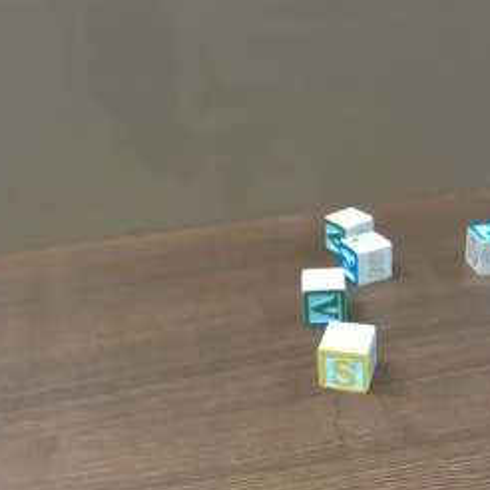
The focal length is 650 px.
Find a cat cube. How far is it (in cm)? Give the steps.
Pixel: (347, 343)
Opposite edges: (346, 323), (346, 391)
Size in the image = 391 - 323 = 68 px
Physical size ≈ 4.1 cm
Distance = focal length × physical size / size in the image = 650 × 4.1 / 68 = 39.2 cm
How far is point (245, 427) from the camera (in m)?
0.372
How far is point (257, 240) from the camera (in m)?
0.586
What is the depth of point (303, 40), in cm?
55.9
